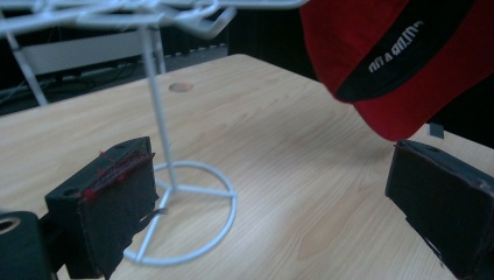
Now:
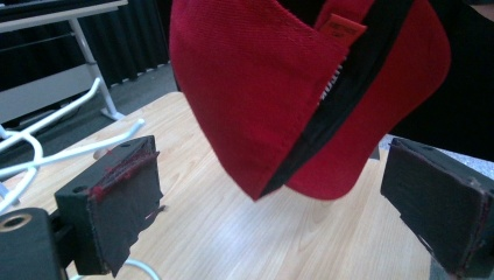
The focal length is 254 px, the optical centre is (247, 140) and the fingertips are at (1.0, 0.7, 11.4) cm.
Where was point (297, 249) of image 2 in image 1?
[358, 187]
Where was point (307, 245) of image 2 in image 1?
[367, 187]
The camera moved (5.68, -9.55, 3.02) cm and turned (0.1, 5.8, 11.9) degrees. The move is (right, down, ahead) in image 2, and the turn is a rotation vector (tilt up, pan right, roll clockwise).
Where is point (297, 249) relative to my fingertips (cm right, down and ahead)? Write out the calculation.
In image 1: (358, 187)
Lens distortion: small
Without the rotation = (358, 187) rotated by (-0.1, -5.8, -11.9) degrees = (336, 165)
Shift in y = 165 - 249 = -84 px
Pixels from centre = 165 - 140 = 25 px
Depth = (focal length × move down - pixels from centre × move ahead) / shift = (254 × (-9.55) - 25 × 3.02) / (-84) = (-2425.7 - 75.5) / (-84) = -2501.2 / (-84) = 29.8 cm
Right of the camera = (x - centre x) × depth / focal length = (297 - 247) × 29.8 / 254 = 5.9 cm
Down from the camera = (y - centre y) × depth / focal length = (249 - 140) × 29.8 / 254 = 12.8 cm
From the fingertips = (right, down, depth) - fingertips = (5.9, 12.8, 29.8) - (1.0, 0.7, 11.4) = (4.9, 12.1, 18.4) cm
Between the fingers? no
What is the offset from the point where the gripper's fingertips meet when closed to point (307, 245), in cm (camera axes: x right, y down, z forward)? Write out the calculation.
In image 1: (367, 187)
Lens distortion: small
Without the rotation = (367, 187) rotated by (-0.1, -5.8, -11.9) degrees = (344, 163)
Shift in y = 163 - 245 = -82 px
Pixels from centre = 163 - 140 = 23 px
Depth = (focal length × move down - pixels from centre × move ahead) / shift = (254 × (-9.55) - 23 × 3.02) / (-82) = (-2425.7 - 69.46) / (-82) = -2495.16 / (-82) = 30.4 cm
Right of the camera = (x - centre x) × depth / focal length = (307 - 247) × 30.4 / 254 = 7.2 cm
Down from the camera = (y - centre y) × depth / focal length = (245 - 140) × 30.4 / 254 = 12.6 cm
From the fingertips = (right, down, depth) - fingertips = (7.2, 12.6, 30.4) - (1.0, 0.7, 11.4) = (6.2, 11.9, 19.0) cm
Between the fingers? no
